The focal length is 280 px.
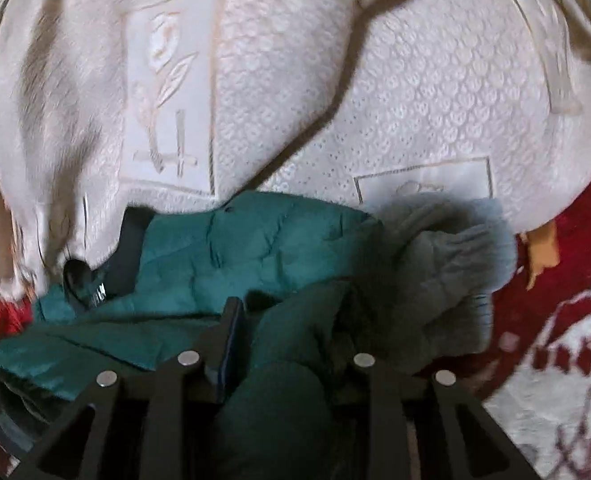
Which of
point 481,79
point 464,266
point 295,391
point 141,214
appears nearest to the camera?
point 295,391

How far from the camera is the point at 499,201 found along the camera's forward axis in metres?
0.172

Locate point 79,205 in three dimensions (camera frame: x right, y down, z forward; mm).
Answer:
(-255, -41, 250)

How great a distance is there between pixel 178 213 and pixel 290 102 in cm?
12.5

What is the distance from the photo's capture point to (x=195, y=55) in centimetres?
16.0

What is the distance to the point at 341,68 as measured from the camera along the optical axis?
15.4 cm

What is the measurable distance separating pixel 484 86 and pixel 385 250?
0.494 ft

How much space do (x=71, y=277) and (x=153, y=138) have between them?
0.609 feet

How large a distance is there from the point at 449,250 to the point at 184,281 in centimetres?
15.8

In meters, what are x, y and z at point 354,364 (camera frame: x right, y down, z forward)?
(0.019, 0.039, 0.079)

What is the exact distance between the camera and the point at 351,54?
0.163 metres

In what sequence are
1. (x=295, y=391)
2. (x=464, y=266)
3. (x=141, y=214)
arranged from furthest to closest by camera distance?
1. (x=141, y=214)
2. (x=464, y=266)
3. (x=295, y=391)

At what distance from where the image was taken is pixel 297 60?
142 mm

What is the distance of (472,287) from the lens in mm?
124

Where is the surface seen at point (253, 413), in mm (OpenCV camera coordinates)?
(-10, 47, 62)

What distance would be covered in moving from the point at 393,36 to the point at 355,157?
0.345 ft

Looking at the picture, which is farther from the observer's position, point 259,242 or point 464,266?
point 259,242

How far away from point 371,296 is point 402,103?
145mm

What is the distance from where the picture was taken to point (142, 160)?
0.212 metres

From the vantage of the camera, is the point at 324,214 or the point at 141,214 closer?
the point at 324,214

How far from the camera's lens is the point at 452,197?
190 mm

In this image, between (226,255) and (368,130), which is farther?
(368,130)

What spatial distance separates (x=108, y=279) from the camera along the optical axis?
0.213 meters
